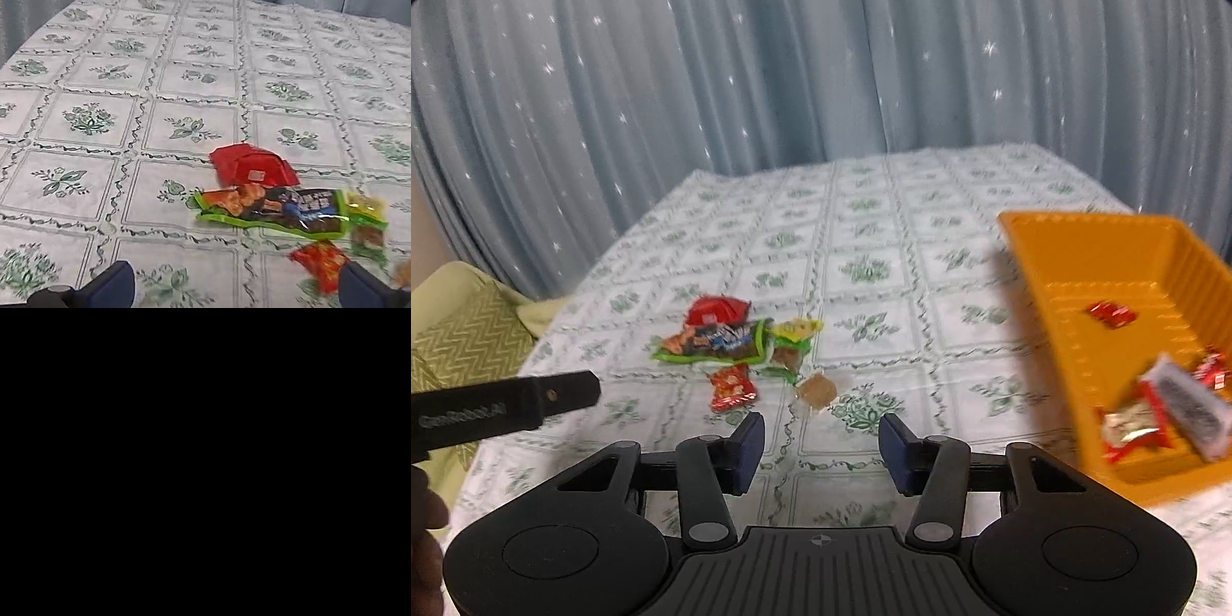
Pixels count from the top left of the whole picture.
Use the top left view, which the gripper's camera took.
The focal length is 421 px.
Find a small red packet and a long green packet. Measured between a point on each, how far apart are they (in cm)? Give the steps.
Small red packet: at (323, 262), depth ≈ 27.4 cm
Long green packet: at (274, 207), depth ≈ 29.8 cm
Offset in the image plane ≈ 4.7 cm
Depth offset = 29.8 - 27.4 = 2.4 cm
Total distance = √(offset in the image plane² + depth offset²) = √(4.7² + 2.4²) = 5.3 cm
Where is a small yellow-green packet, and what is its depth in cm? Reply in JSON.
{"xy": [368, 217], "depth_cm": 31.2}
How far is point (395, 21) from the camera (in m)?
0.825
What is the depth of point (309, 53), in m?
0.561
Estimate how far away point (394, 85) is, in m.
0.523
